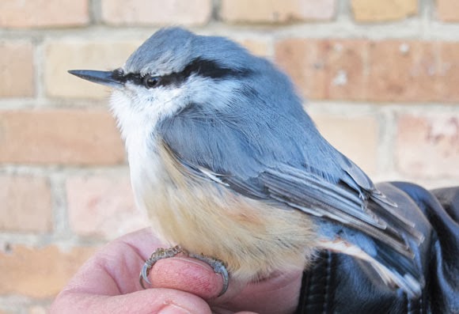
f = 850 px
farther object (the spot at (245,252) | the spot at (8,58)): the spot at (8,58)
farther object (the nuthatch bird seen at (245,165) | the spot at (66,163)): the spot at (66,163)
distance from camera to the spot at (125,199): 330 mm
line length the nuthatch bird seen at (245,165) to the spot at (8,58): 119 mm
